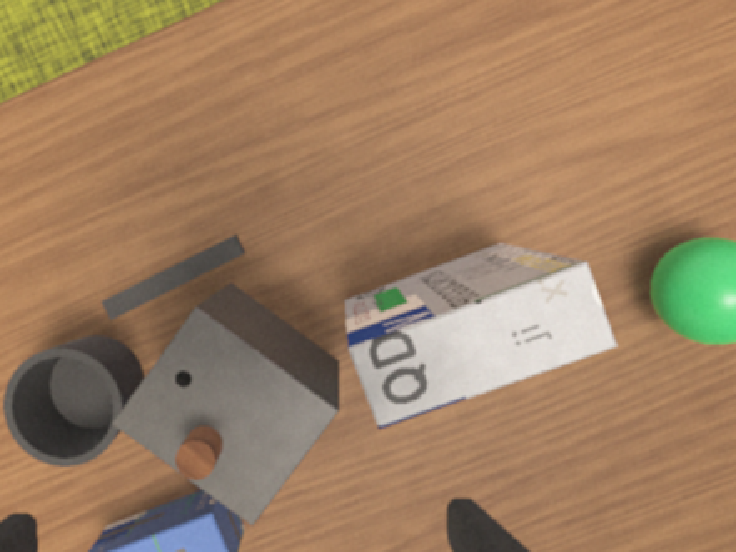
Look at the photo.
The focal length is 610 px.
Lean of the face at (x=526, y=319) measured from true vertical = 90 deg
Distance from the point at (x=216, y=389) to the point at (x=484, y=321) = 4 inches
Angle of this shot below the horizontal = 83 deg
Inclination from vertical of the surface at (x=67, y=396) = 90 deg
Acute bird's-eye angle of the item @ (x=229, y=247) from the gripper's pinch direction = 25 deg
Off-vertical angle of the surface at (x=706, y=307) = 54 deg
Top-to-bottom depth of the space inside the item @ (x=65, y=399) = 1 inch
